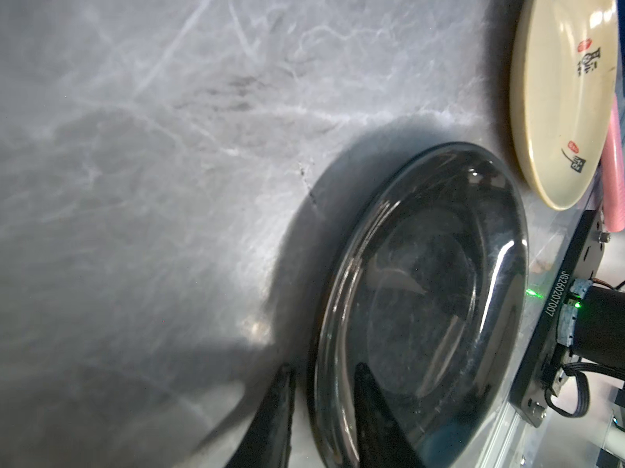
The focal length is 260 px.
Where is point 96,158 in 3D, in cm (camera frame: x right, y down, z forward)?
(-5.1, -1.7, 6.4)

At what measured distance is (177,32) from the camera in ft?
0.22

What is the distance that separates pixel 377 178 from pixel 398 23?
5.8 centimetres

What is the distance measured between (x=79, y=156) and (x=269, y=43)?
0.189 feet

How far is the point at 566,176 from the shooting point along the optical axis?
0.614 ft

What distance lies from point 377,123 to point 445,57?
5.3 centimetres

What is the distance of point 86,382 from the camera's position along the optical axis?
0.07m

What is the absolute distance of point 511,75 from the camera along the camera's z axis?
13.6 centimetres

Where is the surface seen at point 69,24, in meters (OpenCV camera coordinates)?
(-0.052, -0.043, 0.059)

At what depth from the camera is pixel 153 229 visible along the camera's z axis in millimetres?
72

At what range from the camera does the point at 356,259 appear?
0.09 metres

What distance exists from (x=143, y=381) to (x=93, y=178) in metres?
0.05

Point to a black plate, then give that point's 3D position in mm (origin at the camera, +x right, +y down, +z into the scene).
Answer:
(426, 303), at (56, 32, 125)

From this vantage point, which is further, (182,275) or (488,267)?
(488,267)

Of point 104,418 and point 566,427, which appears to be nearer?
point 104,418

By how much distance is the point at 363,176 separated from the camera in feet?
0.34

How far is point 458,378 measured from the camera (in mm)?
139

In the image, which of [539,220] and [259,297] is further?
[539,220]
